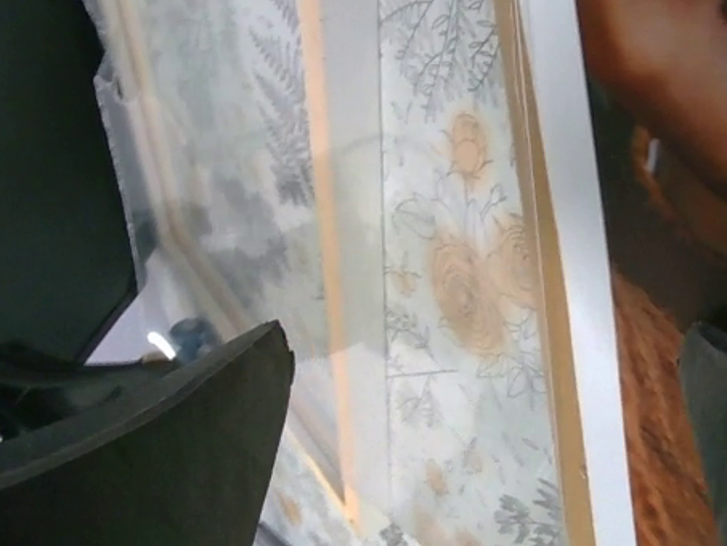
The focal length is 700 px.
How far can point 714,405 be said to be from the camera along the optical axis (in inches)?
4.63

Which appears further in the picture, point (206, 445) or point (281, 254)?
point (281, 254)

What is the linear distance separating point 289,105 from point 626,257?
0.657 ft

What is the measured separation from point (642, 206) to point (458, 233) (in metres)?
0.087

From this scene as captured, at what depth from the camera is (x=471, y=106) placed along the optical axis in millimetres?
192

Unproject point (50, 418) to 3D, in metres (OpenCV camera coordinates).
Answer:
(-0.178, 0.084, 0.443)

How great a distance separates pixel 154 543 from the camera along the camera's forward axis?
0.316 feet

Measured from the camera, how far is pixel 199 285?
0.639 m

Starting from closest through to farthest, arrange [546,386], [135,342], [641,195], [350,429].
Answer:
[641,195] < [546,386] < [350,429] < [135,342]

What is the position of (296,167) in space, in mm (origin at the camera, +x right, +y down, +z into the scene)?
(-30, -50, 335)

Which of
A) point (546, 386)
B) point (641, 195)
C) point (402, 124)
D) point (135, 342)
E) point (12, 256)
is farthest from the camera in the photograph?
point (135, 342)

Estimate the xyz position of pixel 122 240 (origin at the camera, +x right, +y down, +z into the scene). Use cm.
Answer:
(-22.4, -3.2, 71.1)

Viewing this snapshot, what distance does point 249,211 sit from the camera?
43.0cm

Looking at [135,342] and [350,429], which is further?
[135,342]

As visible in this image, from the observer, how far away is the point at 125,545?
89 mm

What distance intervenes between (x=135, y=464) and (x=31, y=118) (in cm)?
55.5

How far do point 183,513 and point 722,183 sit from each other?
107 mm

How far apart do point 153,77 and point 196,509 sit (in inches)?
18.51

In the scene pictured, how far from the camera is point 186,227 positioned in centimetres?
60.0

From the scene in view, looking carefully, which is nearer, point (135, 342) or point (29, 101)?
point (29, 101)

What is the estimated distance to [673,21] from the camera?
0.392 ft

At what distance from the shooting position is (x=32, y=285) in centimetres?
58.2
